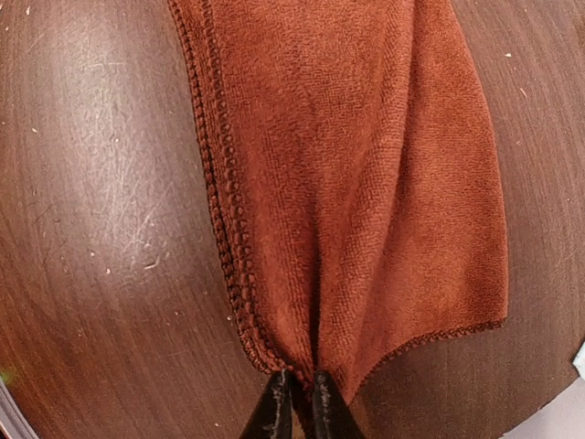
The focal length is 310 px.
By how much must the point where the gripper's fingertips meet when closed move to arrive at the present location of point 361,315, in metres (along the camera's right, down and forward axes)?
(0.025, -0.014, 0.030)

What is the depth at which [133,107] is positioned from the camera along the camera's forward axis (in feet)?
0.41

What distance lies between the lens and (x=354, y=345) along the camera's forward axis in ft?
0.40

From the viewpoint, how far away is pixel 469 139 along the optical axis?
128mm

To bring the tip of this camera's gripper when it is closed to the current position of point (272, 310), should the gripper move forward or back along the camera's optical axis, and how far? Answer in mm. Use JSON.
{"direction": "forward", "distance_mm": 35}

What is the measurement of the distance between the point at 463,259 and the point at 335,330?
7.1 cm

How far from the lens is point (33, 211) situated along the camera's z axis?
12.4cm

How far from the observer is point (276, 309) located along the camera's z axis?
0.417 ft

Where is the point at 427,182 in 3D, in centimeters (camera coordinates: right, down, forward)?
(5.9, -1.6, 13.1)

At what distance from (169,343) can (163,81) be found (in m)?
0.12

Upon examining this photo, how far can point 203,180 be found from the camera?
130 mm

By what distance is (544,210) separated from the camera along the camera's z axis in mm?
141

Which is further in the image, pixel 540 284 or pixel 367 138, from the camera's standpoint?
pixel 540 284

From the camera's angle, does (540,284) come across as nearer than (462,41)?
No

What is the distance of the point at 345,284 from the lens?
12.0 centimetres

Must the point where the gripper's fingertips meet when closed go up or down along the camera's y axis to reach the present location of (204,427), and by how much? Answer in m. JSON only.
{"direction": "down", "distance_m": 0.061}

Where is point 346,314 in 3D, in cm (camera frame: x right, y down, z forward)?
(2.0, 3.8, 11.8)

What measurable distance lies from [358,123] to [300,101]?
27 mm

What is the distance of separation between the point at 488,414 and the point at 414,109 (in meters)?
0.20

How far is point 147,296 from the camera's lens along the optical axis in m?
0.13

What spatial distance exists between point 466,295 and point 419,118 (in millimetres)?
89

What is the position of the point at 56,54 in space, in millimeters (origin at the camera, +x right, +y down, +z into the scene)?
(-133, -90, 119)

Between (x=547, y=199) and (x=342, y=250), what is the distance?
132 millimetres

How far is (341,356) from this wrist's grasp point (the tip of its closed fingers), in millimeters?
29
